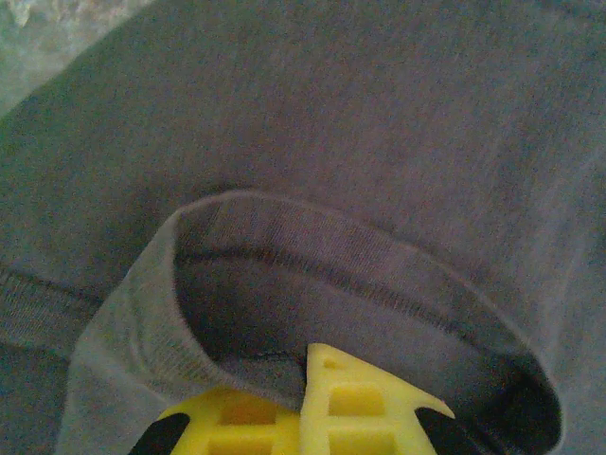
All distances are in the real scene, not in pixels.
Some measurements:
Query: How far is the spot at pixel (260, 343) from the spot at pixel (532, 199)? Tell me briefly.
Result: roughly 10.5 cm
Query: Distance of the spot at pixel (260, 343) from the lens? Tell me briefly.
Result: Roughly 12.5 cm.
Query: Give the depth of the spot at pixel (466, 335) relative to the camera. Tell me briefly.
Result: Approximately 13.2 cm.
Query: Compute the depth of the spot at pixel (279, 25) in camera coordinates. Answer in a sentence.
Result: It's 10.9 cm away.
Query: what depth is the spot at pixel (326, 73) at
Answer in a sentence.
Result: Its depth is about 11.3 cm.
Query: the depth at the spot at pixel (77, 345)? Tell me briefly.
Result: Roughly 11.6 cm.
